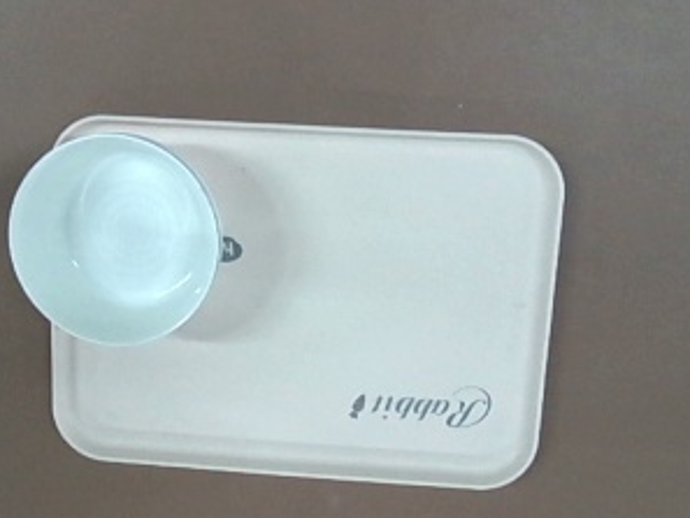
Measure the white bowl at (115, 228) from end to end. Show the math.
Actual size: about 12.2 cm
Edges: (37, 162), (190, 314)
Size in the image = sqrt((190 - 37)^2 + (314 - 162)^2) = 216 px
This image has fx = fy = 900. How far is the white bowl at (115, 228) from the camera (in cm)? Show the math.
Depth = focal length * actual size / size in the image = 900 * 12.2 / 216 = 50.8 cm
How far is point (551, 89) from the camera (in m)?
0.523
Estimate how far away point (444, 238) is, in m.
0.543
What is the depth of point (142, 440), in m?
0.588
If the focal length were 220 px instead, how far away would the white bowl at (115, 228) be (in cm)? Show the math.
Depth = focal length * actual size / size in the image = 220 * 12.2 / 216 = 12.4 cm
